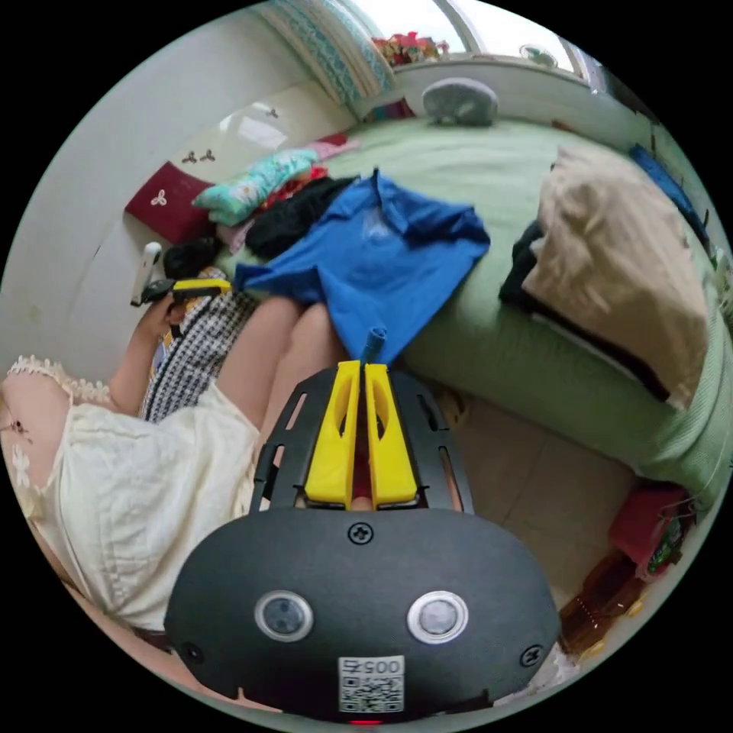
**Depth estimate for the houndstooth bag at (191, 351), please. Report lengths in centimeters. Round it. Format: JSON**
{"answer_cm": 61}

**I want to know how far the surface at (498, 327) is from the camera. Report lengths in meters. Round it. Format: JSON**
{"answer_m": 0.23}

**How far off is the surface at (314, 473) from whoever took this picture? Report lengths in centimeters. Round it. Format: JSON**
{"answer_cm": 6}

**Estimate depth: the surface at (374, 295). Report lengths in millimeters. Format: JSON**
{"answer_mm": 321}

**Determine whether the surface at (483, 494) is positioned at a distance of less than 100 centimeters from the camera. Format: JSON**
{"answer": true}

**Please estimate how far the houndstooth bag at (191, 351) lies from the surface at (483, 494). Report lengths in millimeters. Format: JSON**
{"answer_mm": 1084}

